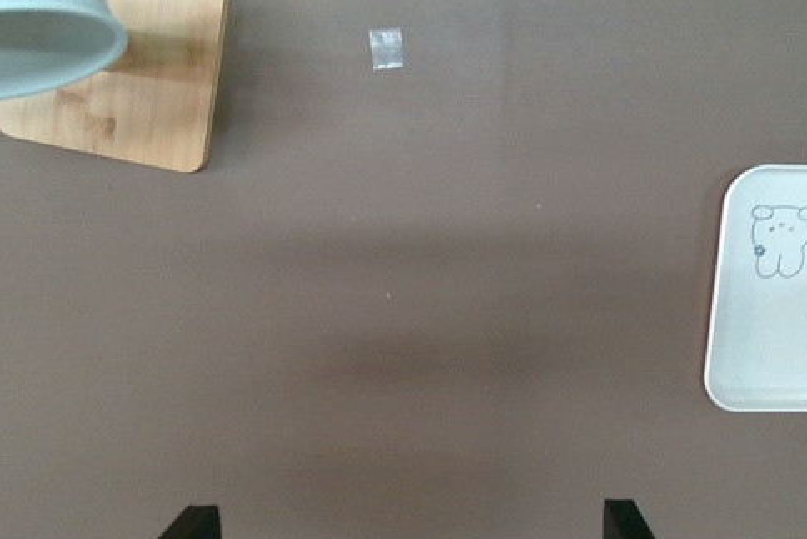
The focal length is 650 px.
In image coordinates, the small pale scrap lies on the following side of the gripper: left.
best vertical move in the frame to get closer to the small pale scrap: up
